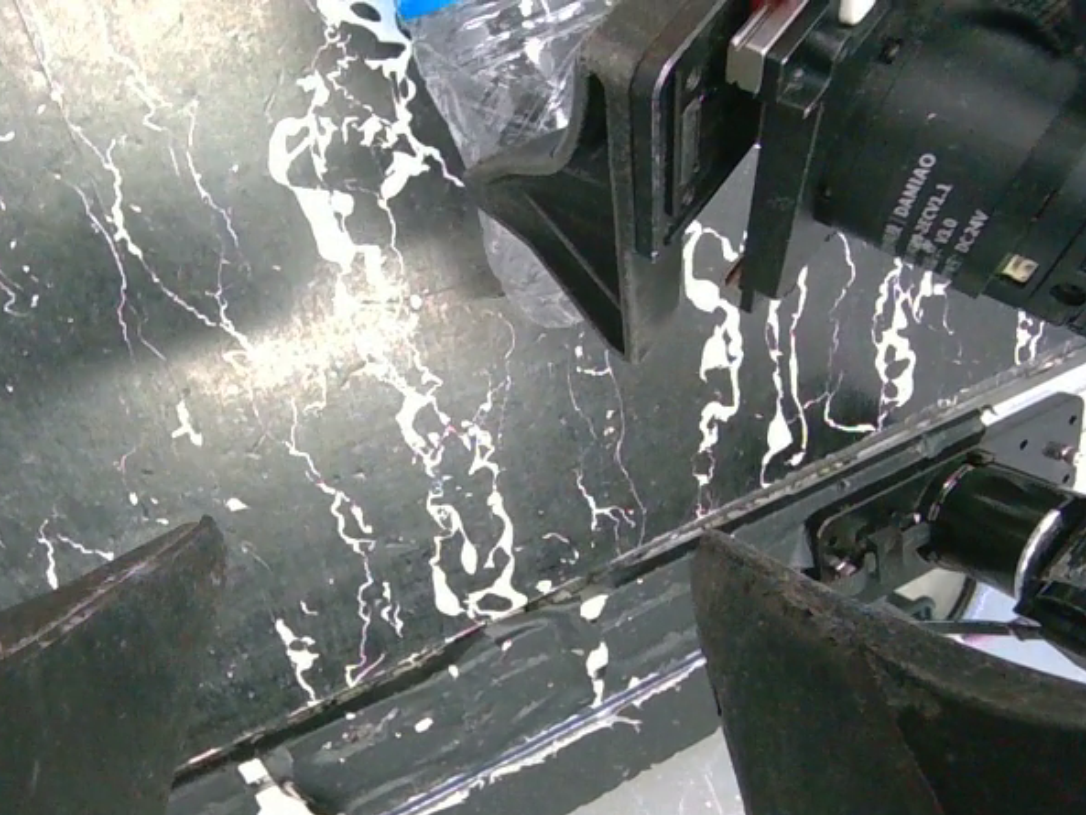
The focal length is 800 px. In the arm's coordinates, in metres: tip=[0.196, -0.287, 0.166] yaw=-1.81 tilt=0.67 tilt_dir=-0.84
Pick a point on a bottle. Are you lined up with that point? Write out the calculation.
Bottle: pixel (497, 46)
Going straight down, the gripper lands at: (290, 374)
Gap right in the image ≈ 0.073 m
Gap up in the image ≈ 0.106 m
Image right, in the arm's axes = (cos(yaw), sin(yaw)) = (cos(-1.81), sin(-1.81)) = (-0.237, -0.972)
Image up, in the arm's axes = (-sin(yaw), cos(yaw)) = (0.972, -0.237)
Move = gap right · image right + gap up · image up = 0.073 · (-0.237, -0.972) + 0.106 · (0.972, -0.237) = (0.086, -0.096) m
Target = tip + move = (0.196, -0.287) + (0.086, -0.096) = (0.282, -0.383) m
Distance to move = √(0.086² + (-0.096)²) = 0.129 m
Lined up (within 0.02 m)? 0.129 ≥ 0.02, so no
